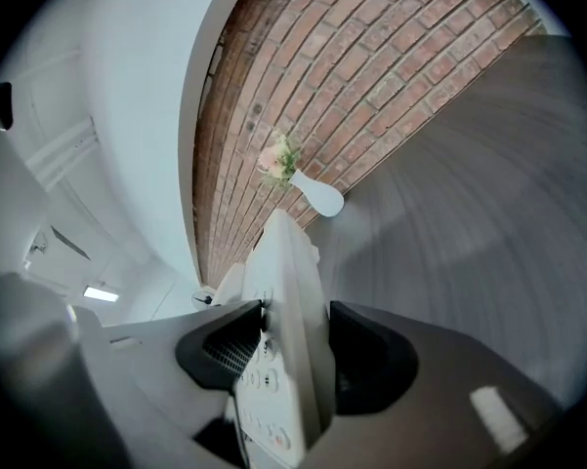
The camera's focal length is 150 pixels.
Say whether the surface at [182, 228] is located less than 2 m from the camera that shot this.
Yes

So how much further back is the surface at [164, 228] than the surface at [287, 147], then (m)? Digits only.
0.845

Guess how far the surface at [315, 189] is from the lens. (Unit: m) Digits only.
0.486

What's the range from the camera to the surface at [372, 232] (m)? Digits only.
0.298

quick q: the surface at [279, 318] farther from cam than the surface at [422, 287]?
No

